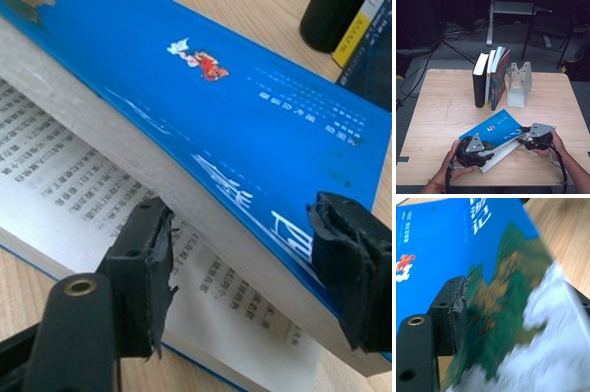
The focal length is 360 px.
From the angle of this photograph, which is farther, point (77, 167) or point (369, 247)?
point (77, 167)

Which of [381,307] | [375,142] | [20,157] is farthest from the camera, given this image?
[375,142]

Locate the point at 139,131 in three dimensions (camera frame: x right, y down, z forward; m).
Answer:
(-0.013, -0.016, 0.087)

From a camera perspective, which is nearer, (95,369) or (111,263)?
(95,369)

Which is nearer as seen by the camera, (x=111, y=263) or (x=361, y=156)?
(x=111, y=263)

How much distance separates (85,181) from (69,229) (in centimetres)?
2.4

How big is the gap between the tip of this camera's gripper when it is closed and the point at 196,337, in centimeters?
5.2

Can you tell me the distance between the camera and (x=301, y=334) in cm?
14.0

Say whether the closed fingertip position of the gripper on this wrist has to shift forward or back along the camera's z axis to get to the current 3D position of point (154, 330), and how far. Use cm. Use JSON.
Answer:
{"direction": "back", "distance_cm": 3.7}

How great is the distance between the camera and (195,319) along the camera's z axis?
135mm

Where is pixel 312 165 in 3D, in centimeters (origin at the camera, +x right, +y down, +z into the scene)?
(5.3, -1.4, 16.0)

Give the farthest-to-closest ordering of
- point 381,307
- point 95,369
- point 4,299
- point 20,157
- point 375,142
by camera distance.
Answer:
1. point 375,142
2. point 20,157
3. point 4,299
4. point 381,307
5. point 95,369

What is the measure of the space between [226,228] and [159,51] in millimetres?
130

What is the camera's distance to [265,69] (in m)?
0.198

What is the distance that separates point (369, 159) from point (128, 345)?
0.148 meters

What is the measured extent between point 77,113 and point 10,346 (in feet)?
0.176

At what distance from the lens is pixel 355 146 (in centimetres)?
17.5

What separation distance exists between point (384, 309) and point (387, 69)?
0.207 meters

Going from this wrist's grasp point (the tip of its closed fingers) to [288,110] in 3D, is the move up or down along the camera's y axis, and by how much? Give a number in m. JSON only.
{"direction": "up", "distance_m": 0.051}

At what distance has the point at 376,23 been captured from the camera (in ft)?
0.683

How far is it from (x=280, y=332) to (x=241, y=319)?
17 mm

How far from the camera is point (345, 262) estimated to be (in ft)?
0.254

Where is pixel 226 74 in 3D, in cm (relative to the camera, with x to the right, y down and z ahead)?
(1.6, -6.4, 18.7)

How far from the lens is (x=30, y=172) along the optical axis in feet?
0.508

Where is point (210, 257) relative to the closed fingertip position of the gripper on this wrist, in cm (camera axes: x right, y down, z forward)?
(-0.9, 1.8, 3.2)

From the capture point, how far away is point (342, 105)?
0.193 m

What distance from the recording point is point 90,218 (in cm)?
14.6
